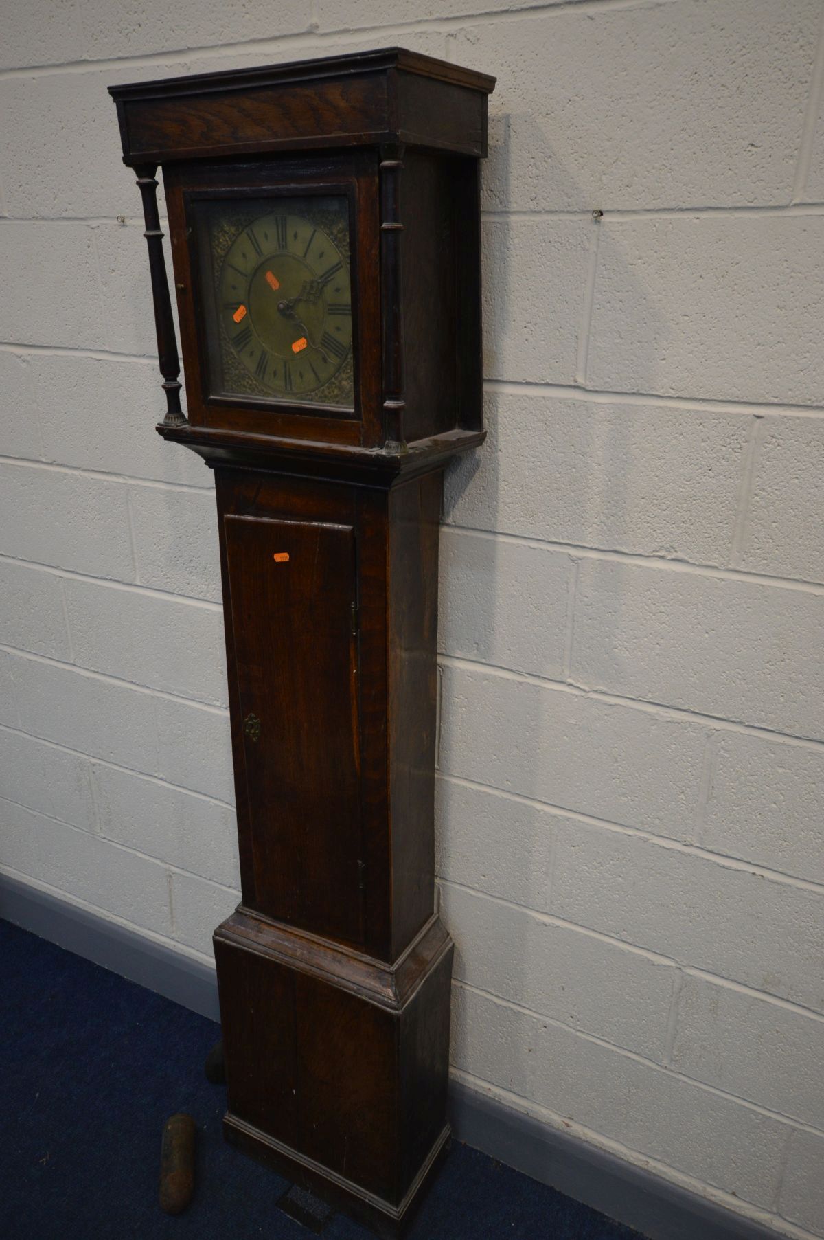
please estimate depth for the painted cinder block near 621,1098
1.34 m

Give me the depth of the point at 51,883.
1.80 m

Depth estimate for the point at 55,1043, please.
1.63 m

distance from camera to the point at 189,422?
1.14 m

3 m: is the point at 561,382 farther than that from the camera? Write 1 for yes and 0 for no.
0

